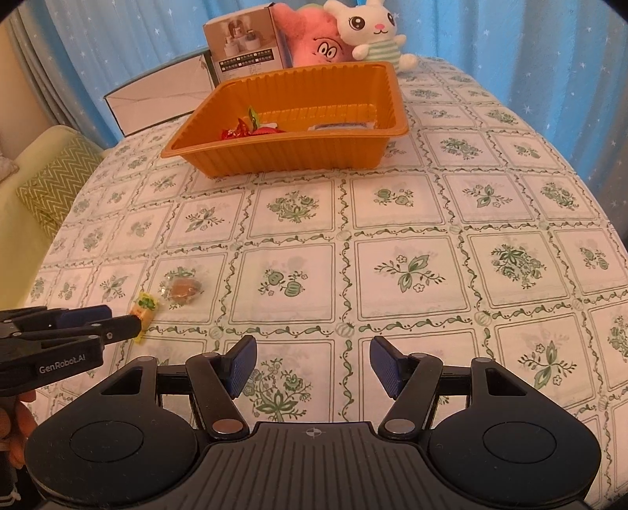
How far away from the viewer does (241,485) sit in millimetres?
40

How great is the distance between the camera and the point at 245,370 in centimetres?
10.8

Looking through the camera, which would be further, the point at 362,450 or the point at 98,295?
the point at 98,295

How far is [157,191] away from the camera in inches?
14.31

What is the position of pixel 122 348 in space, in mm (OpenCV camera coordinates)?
(-180, 73, 228)

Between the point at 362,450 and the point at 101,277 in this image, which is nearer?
the point at 362,450

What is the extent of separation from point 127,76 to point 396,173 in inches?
46.77

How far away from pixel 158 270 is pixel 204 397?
249mm

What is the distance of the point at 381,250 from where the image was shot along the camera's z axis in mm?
241

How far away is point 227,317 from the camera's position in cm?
23.0

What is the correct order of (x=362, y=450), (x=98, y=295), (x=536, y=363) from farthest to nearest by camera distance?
(x=98, y=295), (x=536, y=363), (x=362, y=450)

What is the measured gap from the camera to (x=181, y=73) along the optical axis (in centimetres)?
44.8

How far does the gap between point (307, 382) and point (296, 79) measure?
1.348ft

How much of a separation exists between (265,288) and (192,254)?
0.316 ft

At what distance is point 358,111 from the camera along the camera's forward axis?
1.247 ft

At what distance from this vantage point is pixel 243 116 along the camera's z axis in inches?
16.76

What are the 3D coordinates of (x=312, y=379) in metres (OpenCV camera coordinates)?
(0.000, 0.073, 0.190)

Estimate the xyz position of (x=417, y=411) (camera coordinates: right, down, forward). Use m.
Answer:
(0.025, 0.033, 0.061)

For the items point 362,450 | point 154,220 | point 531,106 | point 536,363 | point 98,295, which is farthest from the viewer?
point 531,106

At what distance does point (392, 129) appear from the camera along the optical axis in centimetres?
23.9

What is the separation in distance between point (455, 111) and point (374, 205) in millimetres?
251

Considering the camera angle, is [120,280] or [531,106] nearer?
[120,280]

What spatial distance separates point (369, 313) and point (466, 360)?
7.9 cm
